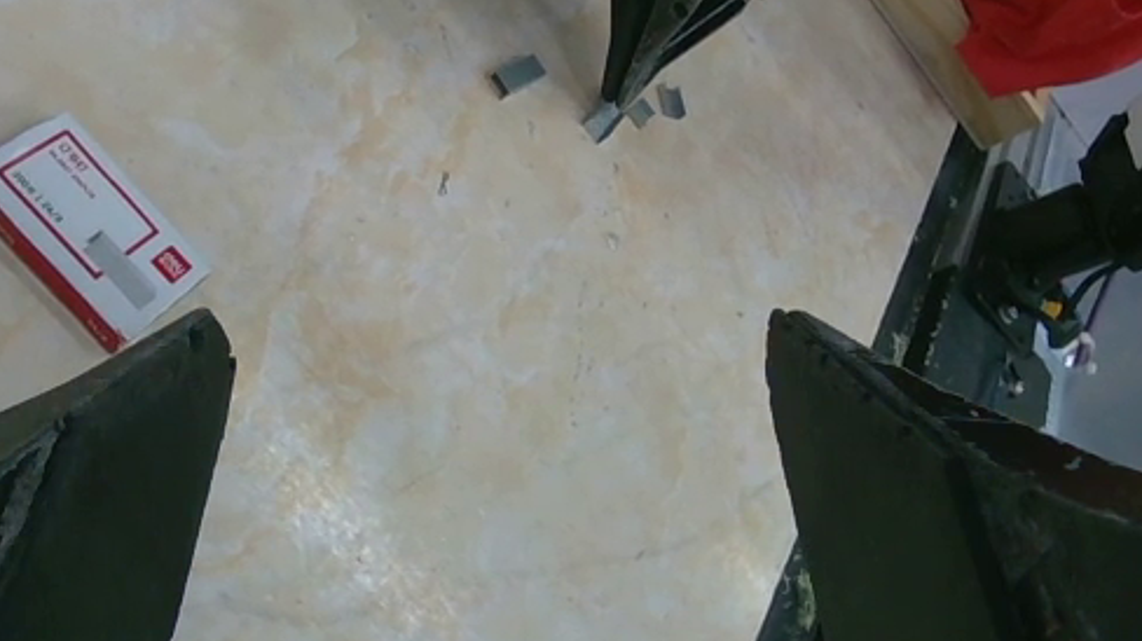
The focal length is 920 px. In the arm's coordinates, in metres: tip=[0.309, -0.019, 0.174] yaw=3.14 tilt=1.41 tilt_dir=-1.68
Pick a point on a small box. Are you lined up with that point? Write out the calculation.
Small box: pixel (52, 195)
Where the gripper would land if it went straight down: (208, 512)
Error right in the picture ≈ -0.066 m
Error up in the picture ≈ 0.082 m
Picture right, in the arm's axes = (cos(yaw), sin(yaw)) = (cos(3.14), sin(3.14)) = (-1.000, 0.002)
Picture up, in the arm's axes = (-sin(yaw), cos(yaw)) = (-0.002, -1.000)
Move = error right × picture right + error up × picture up = -0.066 × (-1.000, 0.002) + 0.082 × (-0.002, -1.000) = (0.066, -0.082) m
Goal = tip + move = (0.309, -0.019) + (0.066, -0.082) = (0.375, -0.101) m
Length of the move = √(0.066² + (-0.082)²) = 0.105 m
Lined up (within 0.02 m)? 0.105 ≥ 0.02, so no
